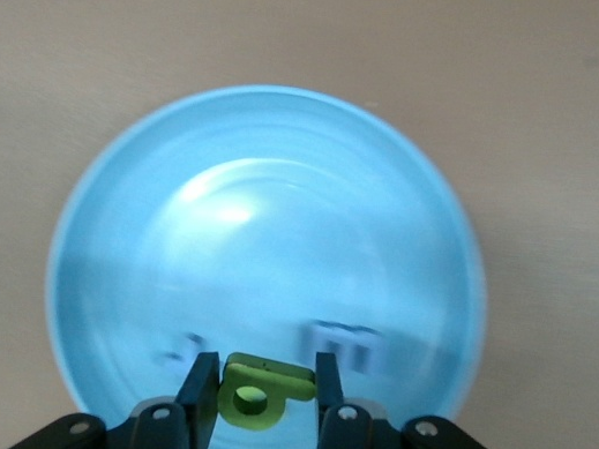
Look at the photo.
Camera-to-pixel (130, 155) range (cm)?
Answer: About 21.0 cm
Give a pixel on the blue plate, and its distance along the optical axis in cm.
Answer: (105, 233), 21.8 cm
What's the spatial distance between the green letter at (255, 391) and pixel (541, 96) (cm)?
Answer: About 19.6 cm
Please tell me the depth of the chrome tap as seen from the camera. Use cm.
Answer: Not found
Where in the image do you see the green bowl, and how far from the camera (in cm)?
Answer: Green bowl not found
Measure how far pixel (450, 110) and pixel (87, 20) are from each other. Use cm.
Answer: About 19.2 cm
